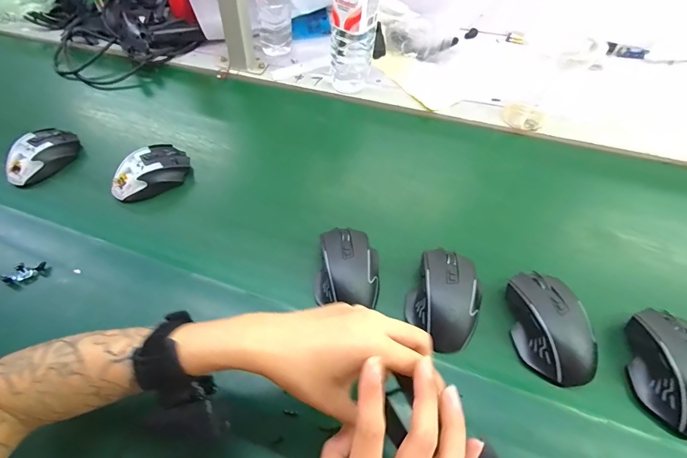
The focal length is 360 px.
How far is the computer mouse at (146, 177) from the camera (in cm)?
54.1
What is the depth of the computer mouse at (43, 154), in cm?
57.7
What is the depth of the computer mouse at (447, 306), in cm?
39.9
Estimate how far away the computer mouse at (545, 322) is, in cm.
37.4
